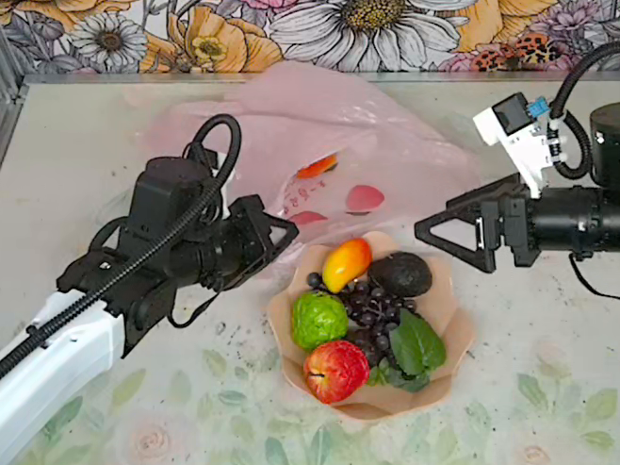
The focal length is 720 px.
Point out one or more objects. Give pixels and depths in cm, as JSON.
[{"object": "orange yellow mango", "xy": [347, 261], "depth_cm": 92.0}]
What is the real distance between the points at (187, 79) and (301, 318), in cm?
57.1
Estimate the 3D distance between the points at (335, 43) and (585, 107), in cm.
44.5
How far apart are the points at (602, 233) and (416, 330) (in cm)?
32.5
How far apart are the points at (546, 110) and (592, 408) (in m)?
0.445
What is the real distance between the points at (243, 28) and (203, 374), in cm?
57.6
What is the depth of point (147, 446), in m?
0.849
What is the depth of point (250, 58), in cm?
126.6
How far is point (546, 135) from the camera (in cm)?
64.1
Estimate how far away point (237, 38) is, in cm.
123.1
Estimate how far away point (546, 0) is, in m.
1.173
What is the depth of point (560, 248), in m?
0.631
